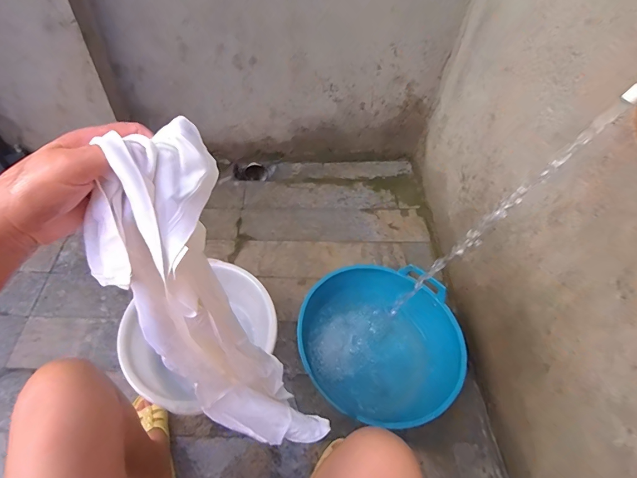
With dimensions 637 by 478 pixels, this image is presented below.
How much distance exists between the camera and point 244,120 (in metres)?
1.335

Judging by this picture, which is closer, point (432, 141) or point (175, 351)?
point (175, 351)

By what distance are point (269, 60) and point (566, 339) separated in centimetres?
108.9

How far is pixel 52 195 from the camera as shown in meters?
0.216

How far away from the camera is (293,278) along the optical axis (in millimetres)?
1150

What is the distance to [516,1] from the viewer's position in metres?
0.895

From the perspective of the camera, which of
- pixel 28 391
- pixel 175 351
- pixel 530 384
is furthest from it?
pixel 530 384

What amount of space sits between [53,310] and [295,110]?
41.39 inches

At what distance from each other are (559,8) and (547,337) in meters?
0.646

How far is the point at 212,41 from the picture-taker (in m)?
1.100

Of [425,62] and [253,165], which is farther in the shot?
[253,165]

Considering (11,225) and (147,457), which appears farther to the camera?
(147,457)

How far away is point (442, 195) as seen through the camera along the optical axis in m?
1.238

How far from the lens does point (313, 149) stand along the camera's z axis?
1.462 meters

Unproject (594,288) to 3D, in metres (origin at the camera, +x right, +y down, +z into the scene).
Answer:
(0.466, 0.084, 0.670)

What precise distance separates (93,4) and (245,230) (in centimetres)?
79.0

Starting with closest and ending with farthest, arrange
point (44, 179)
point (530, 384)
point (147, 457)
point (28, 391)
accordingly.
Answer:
point (44, 179) < point (28, 391) < point (147, 457) < point (530, 384)

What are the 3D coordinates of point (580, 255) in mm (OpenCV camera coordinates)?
(463, 29, 700)

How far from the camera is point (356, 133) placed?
1421 mm

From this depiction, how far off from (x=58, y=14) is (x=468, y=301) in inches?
54.43

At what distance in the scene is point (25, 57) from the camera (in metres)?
0.979

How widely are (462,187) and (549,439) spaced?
65.1 centimetres

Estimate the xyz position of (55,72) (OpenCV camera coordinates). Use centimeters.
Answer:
(-80.3, -51.0, 101.9)
